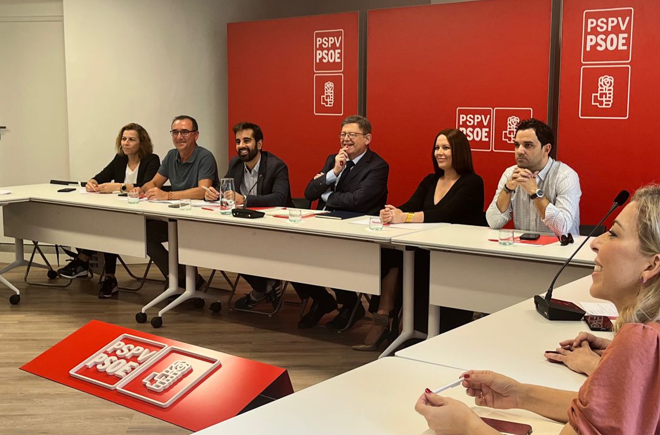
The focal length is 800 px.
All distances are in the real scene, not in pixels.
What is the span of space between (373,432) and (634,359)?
2.10ft

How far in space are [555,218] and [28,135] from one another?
539 centimetres

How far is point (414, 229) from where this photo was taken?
4318mm

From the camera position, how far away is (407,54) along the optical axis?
6.32 meters

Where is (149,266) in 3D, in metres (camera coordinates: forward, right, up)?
(6.42, -1.46, -0.39)

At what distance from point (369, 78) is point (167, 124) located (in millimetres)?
2223

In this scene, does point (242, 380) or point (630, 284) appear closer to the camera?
point (630, 284)

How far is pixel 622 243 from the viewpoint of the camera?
1496 millimetres

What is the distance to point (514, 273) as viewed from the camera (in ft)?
12.4

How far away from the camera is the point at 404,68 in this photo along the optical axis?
20.8 ft

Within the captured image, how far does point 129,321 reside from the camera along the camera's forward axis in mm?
5162

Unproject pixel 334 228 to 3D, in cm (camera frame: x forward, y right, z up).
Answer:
(436, 2, -6)

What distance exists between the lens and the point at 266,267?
187 inches

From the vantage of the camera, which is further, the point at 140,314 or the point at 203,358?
the point at 140,314

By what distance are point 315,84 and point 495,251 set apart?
3664mm

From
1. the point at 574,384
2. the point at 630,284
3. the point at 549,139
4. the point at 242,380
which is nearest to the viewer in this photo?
the point at 630,284

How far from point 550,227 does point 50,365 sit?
2.64 meters

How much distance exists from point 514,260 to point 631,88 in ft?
7.00

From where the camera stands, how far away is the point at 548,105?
5670 mm

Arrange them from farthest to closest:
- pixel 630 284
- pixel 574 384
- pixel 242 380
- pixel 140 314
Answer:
1. pixel 140 314
2. pixel 242 380
3. pixel 574 384
4. pixel 630 284

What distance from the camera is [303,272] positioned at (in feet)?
15.0

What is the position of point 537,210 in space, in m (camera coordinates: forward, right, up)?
(4.25, 1.11, 0.04)

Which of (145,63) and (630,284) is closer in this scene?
(630,284)
